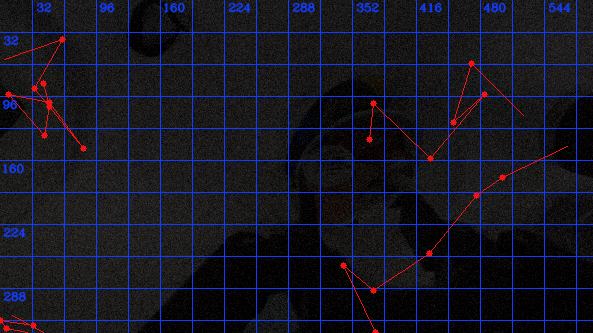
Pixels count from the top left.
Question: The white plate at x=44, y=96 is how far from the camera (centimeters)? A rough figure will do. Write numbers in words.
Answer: Nineteen centimetres

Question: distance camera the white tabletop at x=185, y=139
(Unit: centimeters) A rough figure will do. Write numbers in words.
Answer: Twenty-three centimetres

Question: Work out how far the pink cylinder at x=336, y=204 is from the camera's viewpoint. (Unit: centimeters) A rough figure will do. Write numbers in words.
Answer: Twenty-three centimetres

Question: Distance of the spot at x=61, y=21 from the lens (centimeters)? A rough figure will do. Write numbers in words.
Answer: Nineteen centimetres

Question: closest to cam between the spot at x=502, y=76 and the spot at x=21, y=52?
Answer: The spot at x=21, y=52

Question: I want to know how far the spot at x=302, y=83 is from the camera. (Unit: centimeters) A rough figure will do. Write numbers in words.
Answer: Twenty-four centimetres

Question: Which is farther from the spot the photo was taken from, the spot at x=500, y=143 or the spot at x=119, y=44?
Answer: The spot at x=500, y=143

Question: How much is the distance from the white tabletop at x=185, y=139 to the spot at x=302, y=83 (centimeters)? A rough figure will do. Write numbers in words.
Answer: Nine centimetres

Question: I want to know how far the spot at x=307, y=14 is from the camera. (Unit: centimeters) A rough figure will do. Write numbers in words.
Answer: Twenty-three centimetres

